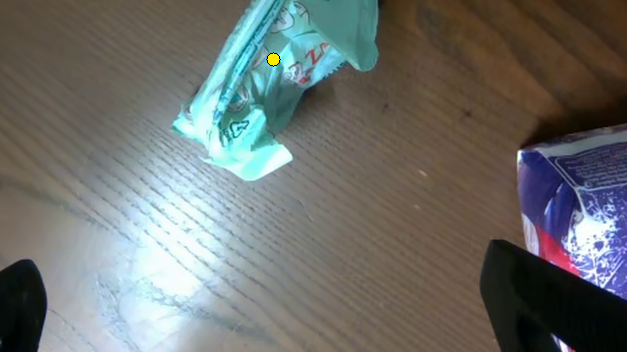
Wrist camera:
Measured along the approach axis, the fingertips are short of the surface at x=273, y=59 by 10.8 cm.
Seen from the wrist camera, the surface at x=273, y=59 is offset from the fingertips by 0.9 cm right.
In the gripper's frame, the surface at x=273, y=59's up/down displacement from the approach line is 2.2 cm up.
